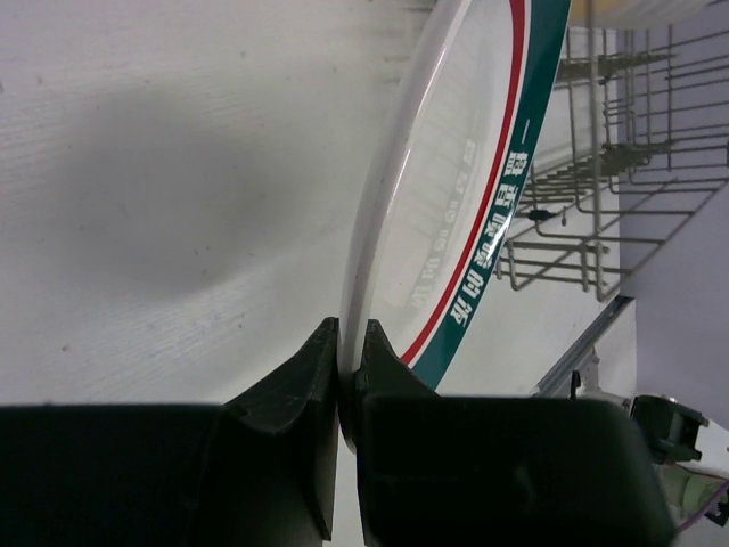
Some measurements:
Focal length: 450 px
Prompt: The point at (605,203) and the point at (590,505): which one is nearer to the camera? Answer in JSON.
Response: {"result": "point at (590,505)"}

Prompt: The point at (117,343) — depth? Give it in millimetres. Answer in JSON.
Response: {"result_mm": 250}

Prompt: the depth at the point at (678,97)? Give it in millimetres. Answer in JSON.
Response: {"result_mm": 683}

